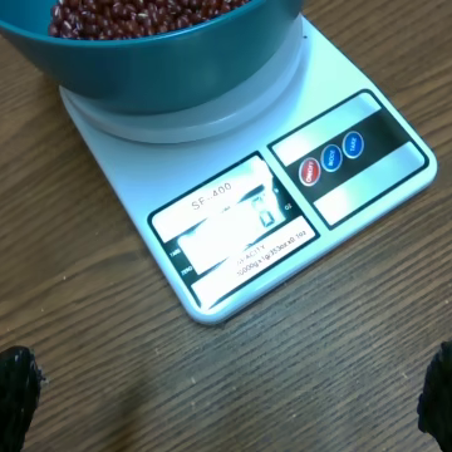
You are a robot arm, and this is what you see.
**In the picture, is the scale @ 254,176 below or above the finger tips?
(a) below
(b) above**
(b)

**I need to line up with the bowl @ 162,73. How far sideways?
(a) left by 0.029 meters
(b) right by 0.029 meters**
(a)

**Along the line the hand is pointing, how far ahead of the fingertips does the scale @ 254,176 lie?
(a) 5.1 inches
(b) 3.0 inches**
(a)

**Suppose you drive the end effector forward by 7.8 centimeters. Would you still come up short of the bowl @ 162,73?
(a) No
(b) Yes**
(b)

